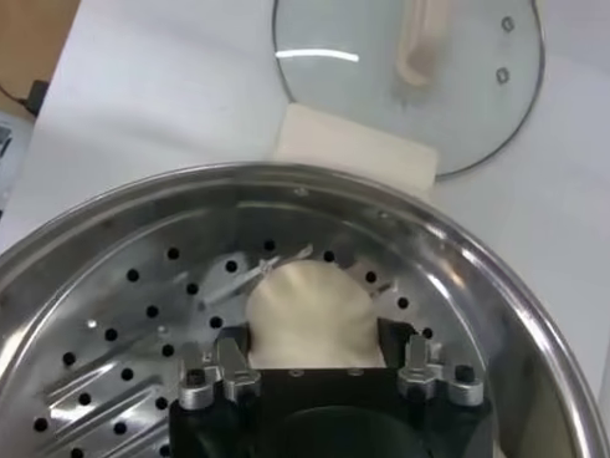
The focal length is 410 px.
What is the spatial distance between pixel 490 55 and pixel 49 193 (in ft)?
1.474

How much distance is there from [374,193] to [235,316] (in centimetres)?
11.4

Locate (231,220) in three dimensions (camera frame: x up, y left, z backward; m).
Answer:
(0.005, 0.044, -0.242)

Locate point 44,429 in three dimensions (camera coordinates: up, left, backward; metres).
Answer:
(-0.105, 0.137, -0.207)

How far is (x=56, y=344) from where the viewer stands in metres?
0.207

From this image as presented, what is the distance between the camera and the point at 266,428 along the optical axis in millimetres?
131

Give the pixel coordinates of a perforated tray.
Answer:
[107,336]

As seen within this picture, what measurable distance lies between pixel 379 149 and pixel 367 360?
112 mm

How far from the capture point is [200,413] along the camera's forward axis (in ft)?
0.466

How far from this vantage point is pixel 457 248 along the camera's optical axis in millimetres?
231

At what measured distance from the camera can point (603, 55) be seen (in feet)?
1.462

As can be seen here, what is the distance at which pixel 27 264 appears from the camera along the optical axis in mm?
221

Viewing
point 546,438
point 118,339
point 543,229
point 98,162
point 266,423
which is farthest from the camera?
point 543,229

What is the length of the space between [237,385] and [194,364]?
0.025m

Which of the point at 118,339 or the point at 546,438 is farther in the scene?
the point at 118,339

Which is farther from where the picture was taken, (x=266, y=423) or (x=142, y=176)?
(x=142, y=176)

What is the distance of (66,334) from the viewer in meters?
0.209

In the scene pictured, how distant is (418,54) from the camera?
0.366 m
